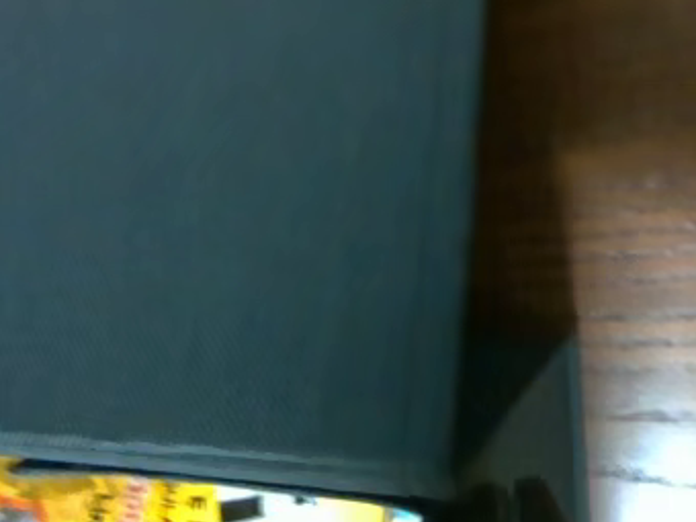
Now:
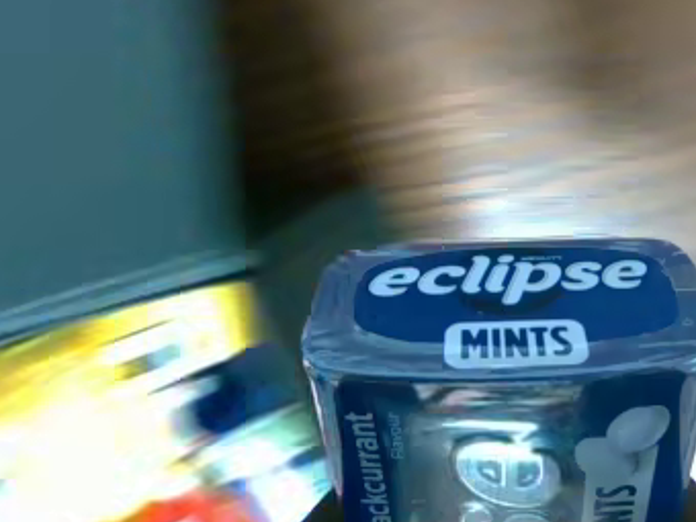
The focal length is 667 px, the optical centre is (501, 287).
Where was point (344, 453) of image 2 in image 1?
on the gripper
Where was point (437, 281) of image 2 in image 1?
moved
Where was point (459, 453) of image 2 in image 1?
moved
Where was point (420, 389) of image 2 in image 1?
moved
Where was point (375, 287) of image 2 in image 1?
moved
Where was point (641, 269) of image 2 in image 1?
moved
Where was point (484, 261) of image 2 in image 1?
moved
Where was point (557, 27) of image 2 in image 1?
out of view
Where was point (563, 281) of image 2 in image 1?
moved
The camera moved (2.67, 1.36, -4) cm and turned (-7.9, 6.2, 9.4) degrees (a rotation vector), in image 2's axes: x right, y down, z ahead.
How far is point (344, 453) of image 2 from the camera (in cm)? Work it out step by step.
In image 1: it moves with the camera, so can't triangulate
Depth ≈ 6.7 cm
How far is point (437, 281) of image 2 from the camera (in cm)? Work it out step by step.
In image 1: it moved, so can't triangulate
Depth ≈ 7.0 cm
